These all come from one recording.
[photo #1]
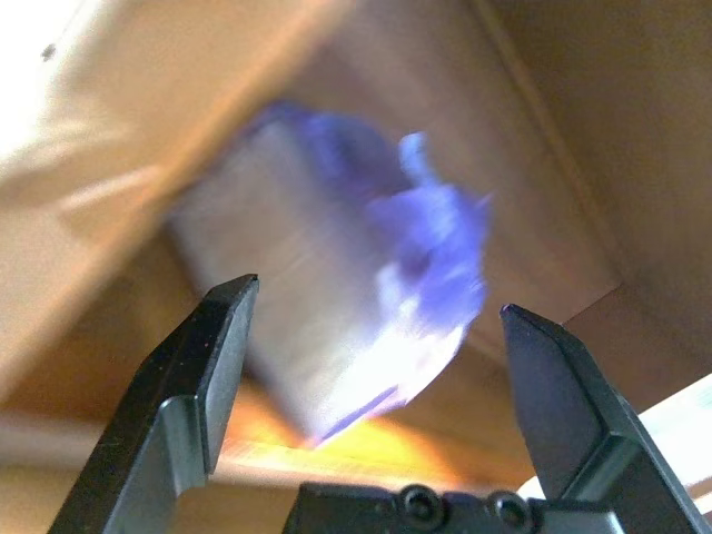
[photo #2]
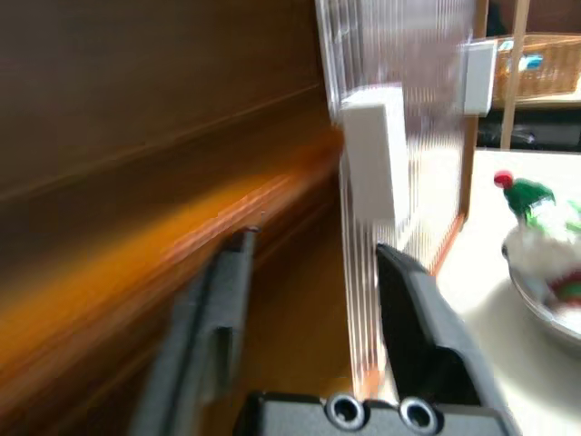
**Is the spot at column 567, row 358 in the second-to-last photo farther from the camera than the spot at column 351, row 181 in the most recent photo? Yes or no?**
no

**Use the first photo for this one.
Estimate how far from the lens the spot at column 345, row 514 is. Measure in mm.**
roughly 61 mm

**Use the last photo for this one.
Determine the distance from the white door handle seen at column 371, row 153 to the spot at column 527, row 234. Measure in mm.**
roughly 209 mm

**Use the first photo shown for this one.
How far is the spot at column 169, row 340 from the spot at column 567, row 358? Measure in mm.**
roughly 78 mm

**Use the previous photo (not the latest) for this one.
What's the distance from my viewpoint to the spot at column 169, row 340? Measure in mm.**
roughly 82 mm

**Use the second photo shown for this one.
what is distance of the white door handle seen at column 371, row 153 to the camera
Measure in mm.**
roughly 134 mm

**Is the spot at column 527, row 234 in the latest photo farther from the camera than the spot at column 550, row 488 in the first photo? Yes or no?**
yes

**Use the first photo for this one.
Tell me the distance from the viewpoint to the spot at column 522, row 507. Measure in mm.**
roughly 65 mm

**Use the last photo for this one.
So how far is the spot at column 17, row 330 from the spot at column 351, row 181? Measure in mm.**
roughly 112 mm

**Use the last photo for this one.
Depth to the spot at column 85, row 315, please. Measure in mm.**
roughly 77 mm

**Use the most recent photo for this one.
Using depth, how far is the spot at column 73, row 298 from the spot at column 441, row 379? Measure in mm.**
roughly 83 mm

